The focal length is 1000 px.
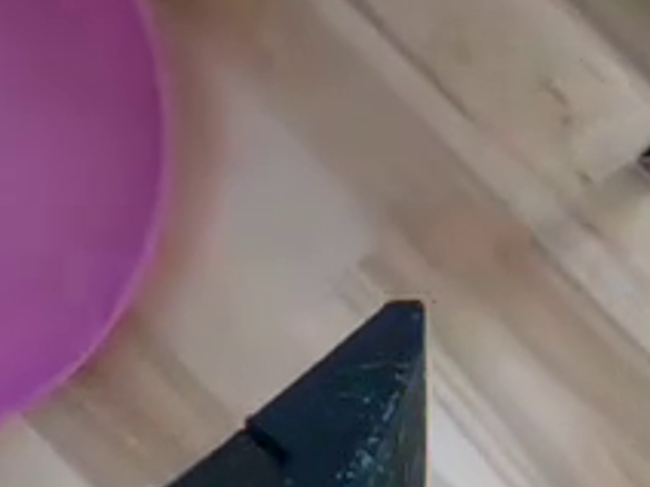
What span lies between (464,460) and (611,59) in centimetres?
13.9

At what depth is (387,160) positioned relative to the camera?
0.325m

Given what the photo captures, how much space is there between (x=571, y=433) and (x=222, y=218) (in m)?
0.134

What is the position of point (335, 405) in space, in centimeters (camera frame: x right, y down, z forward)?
(0.1, 1.3, 7.9)

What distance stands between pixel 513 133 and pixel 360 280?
69mm

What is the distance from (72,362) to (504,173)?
5.85 inches

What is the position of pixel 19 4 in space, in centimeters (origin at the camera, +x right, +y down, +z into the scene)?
(-10.0, -7.9, 33.7)

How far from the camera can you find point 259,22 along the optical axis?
12.96 inches

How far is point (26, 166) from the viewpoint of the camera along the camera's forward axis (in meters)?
0.343

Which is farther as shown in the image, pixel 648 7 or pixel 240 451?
pixel 648 7

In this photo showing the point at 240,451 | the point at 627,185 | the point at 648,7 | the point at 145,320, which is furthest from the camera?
the point at 145,320

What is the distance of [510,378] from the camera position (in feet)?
1.060

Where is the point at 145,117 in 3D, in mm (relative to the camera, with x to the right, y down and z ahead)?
(-56, -40, 322)

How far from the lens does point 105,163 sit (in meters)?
0.335

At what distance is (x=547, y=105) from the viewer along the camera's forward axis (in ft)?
1.030

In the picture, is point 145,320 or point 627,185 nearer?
point 627,185

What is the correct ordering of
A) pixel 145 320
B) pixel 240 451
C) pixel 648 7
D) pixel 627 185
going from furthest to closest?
1. pixel 145 320
2. pixel 627 185
3. pixel 648 7
4. pixel 240 451

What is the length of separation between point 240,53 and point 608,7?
181 millimetres

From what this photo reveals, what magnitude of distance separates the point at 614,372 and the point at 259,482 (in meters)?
0.269

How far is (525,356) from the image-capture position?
322mm

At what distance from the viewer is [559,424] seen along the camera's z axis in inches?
12.65

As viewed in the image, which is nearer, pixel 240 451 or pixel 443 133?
pixel 240 451

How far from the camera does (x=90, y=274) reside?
1.106 ft
